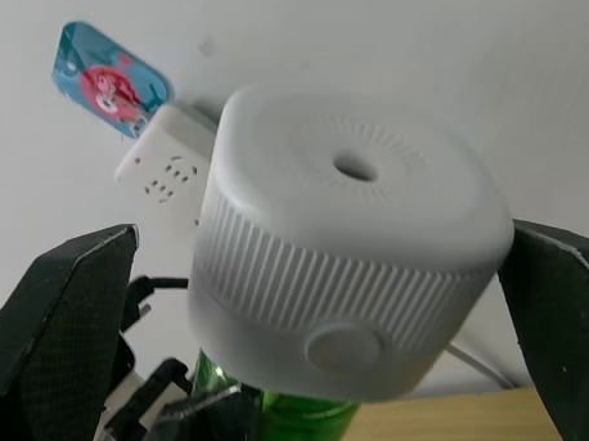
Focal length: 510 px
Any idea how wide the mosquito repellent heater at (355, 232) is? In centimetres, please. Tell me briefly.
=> In reality, the mosquito repellent heater at (355, 232) is 5.0cm wide.
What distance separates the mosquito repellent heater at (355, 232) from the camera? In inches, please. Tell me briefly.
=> The mosquito repellent heater at (355, 232) sits 3.0in from the camera.
